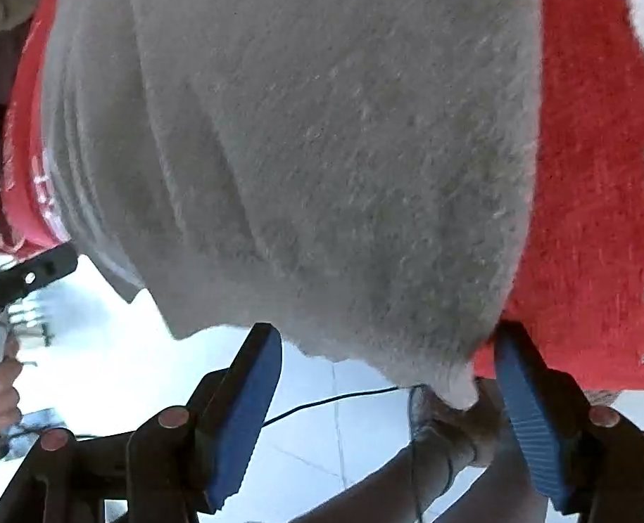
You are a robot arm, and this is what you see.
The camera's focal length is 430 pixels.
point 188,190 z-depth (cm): 15.0
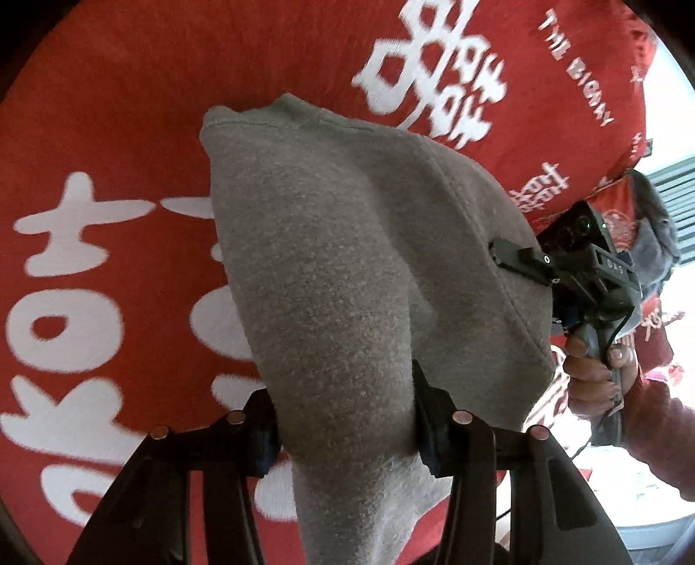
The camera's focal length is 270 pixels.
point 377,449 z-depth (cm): 8.1
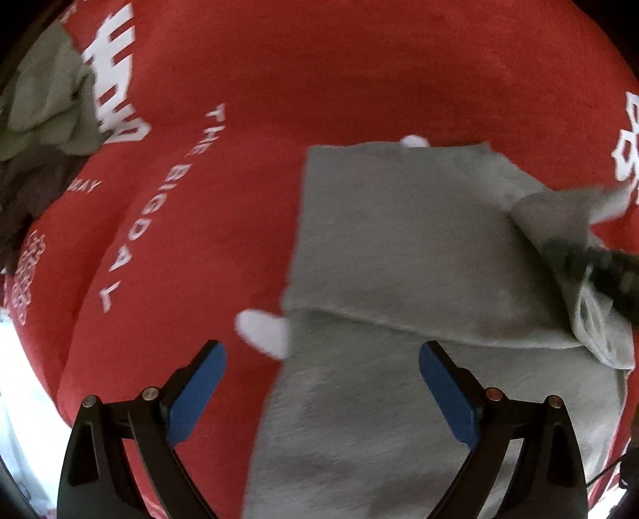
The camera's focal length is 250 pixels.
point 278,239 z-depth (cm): 18.7
